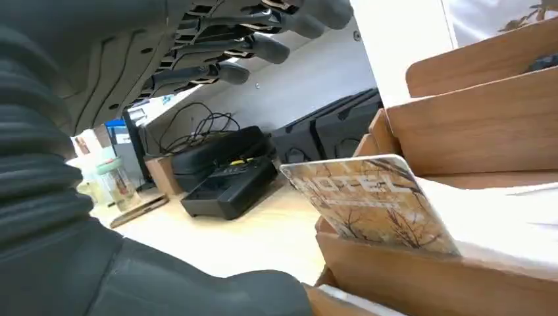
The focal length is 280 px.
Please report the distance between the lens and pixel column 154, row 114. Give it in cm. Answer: 81.0 cm
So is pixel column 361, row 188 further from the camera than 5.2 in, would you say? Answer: No
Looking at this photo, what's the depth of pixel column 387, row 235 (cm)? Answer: 10.9 cm
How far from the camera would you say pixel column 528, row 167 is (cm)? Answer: 14.3 cm
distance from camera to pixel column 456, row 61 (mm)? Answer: 171 mm
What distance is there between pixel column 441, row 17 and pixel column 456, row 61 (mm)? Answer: 261 mm
